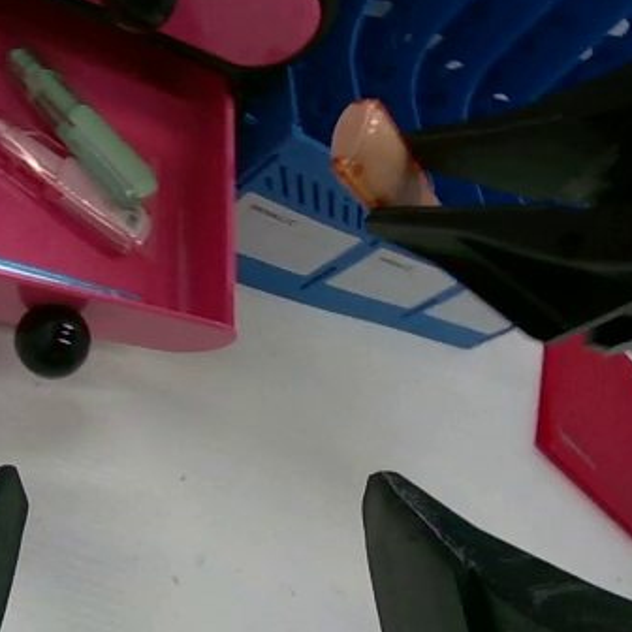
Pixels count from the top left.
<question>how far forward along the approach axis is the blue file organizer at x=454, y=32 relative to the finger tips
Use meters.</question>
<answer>approximately 0.387 meters</answer>
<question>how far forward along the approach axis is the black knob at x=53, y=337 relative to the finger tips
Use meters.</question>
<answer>approximately 0.121 meters</answer>
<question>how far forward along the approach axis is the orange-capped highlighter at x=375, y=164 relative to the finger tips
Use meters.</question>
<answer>approximately 0.130 meters</answer>
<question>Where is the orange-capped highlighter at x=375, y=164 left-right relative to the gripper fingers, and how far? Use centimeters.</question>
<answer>5.6 centimeters to the right</answer>
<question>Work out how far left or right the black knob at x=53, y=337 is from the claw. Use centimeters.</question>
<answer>6.0 centimeters to the left</answer>
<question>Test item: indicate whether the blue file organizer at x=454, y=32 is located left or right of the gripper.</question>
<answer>right</answer>
